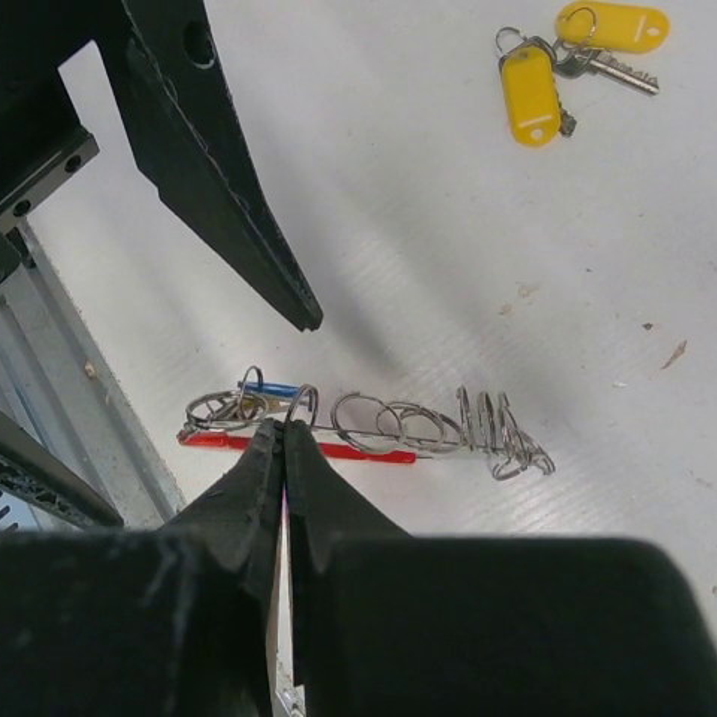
sensor-to-yellow-capped key at (628, 29) distance - 10.5 in
object length the yellow key at (529, 85) - 2.0 in
